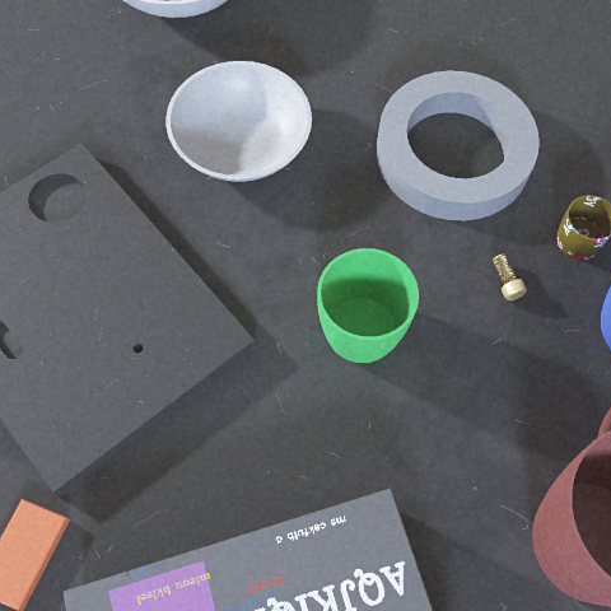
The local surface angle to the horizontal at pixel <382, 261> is 87 degrees.
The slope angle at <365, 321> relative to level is 0 degrees.
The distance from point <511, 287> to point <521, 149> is 107 mm.
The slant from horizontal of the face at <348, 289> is 80 degrees.
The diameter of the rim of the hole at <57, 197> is 39 mm.
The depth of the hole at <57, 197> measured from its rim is 6 mm.
